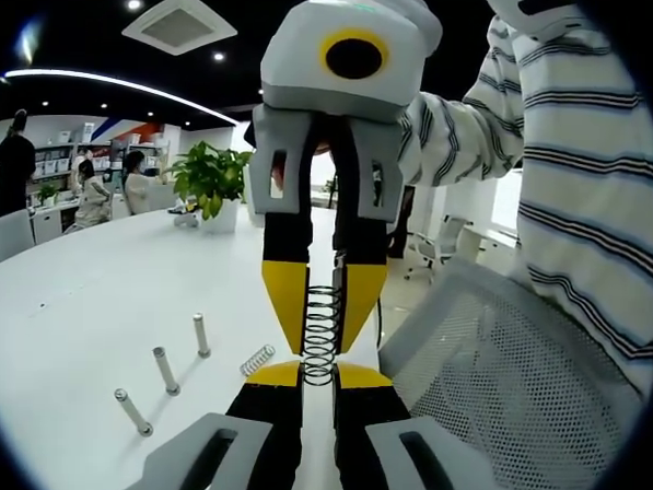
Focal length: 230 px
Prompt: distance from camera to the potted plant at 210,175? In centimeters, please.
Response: About 66.0 centimeters.

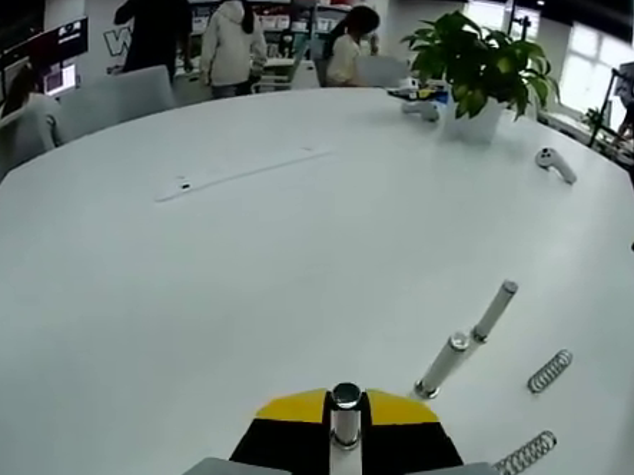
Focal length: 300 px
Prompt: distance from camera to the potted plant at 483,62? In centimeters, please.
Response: About 50.8 centimeters.

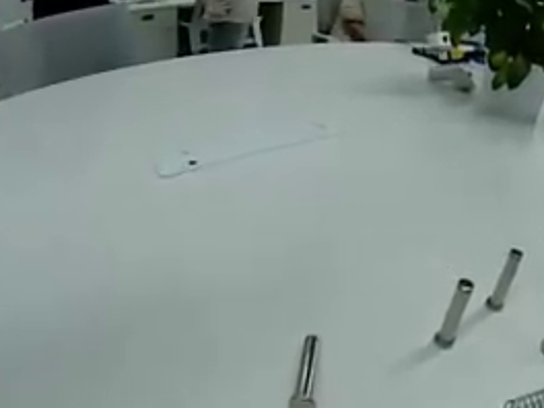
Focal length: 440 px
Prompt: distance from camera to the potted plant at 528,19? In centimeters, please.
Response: About 64.9 centimeters.

